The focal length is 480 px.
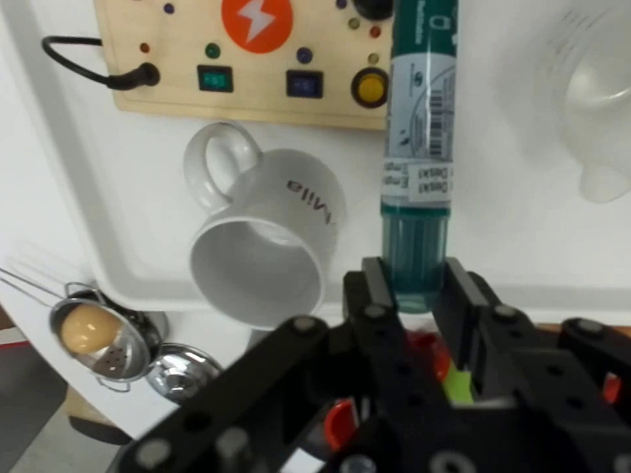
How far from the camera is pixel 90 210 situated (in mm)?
376

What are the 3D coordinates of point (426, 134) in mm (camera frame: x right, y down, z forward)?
(34, -32, 149)

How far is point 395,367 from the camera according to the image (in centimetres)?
9.9

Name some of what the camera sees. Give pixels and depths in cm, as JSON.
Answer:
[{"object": "white mug", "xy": [300, 191], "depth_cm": 29.7}, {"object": "teal-green pen", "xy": [421, 125], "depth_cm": 14.9}]

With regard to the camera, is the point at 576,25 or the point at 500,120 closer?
the point at 576,25

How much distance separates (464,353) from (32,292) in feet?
1.517

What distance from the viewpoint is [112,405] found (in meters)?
0.547

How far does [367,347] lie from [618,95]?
0.256 meters

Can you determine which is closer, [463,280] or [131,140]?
[463,280]

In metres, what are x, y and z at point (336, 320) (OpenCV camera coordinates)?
(0.017, 0.067, 0.384)

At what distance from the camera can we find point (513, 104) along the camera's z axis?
0.292 meters

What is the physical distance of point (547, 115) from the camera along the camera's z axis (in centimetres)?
29.2

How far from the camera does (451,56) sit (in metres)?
0.149

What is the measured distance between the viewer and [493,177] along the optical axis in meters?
0.319

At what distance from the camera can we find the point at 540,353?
0.104 metres

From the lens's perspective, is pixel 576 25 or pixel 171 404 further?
pixel 171 404

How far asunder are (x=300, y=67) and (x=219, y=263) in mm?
128

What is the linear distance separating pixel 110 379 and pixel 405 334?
423mm
